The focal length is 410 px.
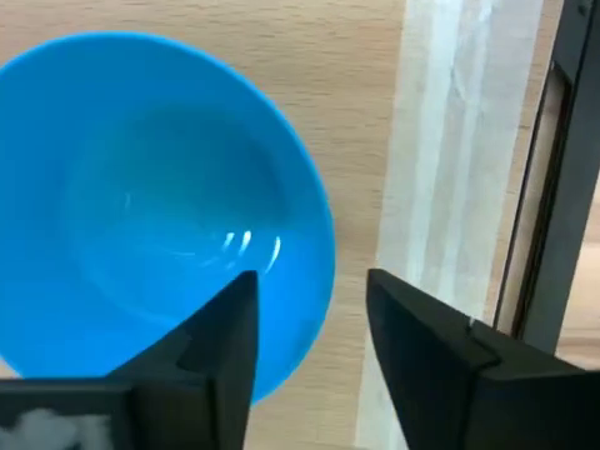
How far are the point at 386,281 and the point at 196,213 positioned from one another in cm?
8.2

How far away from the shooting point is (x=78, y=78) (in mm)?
112

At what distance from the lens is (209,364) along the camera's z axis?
0.060 m

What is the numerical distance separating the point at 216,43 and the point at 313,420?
6.31 inches

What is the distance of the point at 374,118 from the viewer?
14.7 centimetres

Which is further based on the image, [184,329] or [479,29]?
[479,29]

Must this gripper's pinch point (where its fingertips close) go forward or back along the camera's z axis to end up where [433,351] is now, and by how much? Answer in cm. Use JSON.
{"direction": "back", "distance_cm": 3.7}

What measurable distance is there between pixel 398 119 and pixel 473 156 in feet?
0.099

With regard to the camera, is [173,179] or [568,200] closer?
[568,200]

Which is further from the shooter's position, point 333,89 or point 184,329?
point 333,89

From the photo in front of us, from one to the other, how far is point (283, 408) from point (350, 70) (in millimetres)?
143

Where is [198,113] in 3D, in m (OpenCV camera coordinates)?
(-0.034, -0.038, 0.136)

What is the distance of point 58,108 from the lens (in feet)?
0.392

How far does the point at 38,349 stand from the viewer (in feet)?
0.416

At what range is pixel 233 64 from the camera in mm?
144

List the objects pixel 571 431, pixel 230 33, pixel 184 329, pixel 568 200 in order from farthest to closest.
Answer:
pixel 230 33 → pixel 568 200 → pixel 184 329 → pixel 571 431

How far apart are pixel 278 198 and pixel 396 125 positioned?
50 mm

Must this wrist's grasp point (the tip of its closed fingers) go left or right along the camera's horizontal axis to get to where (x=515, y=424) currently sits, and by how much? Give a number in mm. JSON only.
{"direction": "right", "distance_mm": 22}

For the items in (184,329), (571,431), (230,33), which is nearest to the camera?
(571,431)

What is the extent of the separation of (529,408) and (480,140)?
115 mm

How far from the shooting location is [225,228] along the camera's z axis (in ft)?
0.501

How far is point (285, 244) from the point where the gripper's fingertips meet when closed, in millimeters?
42

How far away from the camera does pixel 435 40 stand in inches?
5.49

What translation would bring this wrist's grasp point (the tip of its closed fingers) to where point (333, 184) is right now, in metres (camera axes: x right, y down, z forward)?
(0.006, -0.034, 0.044)

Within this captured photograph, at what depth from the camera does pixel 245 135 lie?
14.0cm

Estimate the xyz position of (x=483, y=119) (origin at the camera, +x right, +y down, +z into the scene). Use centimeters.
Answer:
(6.4, -3.7, 14.5)

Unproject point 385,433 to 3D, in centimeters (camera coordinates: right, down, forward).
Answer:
(3.8, 9.2, 18.2)
